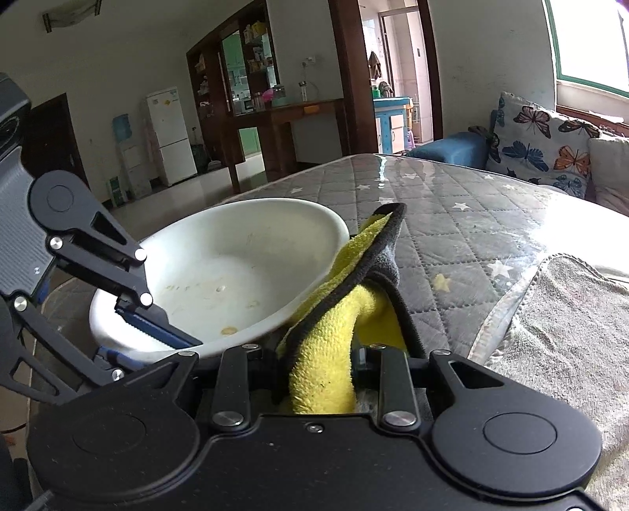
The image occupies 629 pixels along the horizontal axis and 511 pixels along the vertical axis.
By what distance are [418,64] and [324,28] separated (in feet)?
6.79

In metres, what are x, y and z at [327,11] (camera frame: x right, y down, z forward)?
(0.110, -2.067, 1.781)

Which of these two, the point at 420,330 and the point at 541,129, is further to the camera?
the point at 541,129

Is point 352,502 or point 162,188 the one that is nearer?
point 352,502

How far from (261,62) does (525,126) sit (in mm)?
2871

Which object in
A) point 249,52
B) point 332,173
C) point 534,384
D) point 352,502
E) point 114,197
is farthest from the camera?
point 114,197

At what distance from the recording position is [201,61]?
3461mm

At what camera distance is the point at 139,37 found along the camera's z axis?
2843mm

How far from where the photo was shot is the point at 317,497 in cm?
3.5

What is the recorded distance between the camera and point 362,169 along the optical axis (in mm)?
526

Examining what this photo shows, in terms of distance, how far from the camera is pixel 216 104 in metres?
3.68

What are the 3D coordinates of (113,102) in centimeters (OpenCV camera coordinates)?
(-290.8, -228.9, 303.5)

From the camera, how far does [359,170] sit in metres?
0.52

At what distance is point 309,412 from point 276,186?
0.47m

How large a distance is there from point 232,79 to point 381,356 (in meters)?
4.63

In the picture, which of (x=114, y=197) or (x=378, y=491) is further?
(x=114, y=197)

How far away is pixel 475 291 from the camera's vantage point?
206mm

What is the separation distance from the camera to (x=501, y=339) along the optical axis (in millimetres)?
162

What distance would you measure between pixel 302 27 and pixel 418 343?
2879 mm

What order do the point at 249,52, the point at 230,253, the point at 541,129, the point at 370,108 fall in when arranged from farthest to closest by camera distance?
the point at 249,52 > the point at 370,108 > the point at 541,129 > the point at 230,253

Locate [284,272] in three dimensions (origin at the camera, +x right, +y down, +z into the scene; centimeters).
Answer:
(-2.6, 1.0, 25.9)

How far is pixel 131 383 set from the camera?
63 mm

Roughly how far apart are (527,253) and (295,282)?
227 mm
